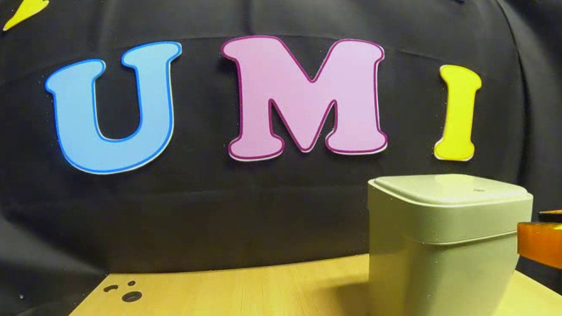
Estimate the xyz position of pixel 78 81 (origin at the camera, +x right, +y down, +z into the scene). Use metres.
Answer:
(-0.448, -0.234, 0.483)

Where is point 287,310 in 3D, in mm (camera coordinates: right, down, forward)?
(17, 339, 461)

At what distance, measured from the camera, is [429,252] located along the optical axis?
0.239 m

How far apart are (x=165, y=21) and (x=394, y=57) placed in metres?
0.522

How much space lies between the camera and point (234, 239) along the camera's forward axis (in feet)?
2.052

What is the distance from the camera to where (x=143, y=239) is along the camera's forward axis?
59.1 centimetres

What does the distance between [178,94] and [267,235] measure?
16.74 inches

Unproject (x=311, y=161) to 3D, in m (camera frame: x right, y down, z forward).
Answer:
(0.067, 0.008, 0.604)

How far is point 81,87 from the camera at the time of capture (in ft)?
1.597

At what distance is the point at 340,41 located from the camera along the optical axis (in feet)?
1.854

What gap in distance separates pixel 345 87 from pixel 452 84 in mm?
316

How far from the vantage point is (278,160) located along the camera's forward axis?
0.594 m

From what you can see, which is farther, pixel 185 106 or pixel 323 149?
pixel 323 149

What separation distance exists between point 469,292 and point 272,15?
0.667 m

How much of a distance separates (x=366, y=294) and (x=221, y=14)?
0.770 meters

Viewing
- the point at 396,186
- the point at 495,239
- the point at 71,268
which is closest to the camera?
the point at 495,239

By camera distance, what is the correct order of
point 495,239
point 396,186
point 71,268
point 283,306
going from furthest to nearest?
1. point 71,268
2. point 283,306
3. point 396,186
4. point 495,239

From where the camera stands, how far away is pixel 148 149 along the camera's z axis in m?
0.541

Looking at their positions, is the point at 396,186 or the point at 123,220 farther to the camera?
the point at 123,220

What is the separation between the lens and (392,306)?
30.1 cm

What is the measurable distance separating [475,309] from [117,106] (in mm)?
762

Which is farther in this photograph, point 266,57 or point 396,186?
point 266,57

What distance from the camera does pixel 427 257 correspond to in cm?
24.1
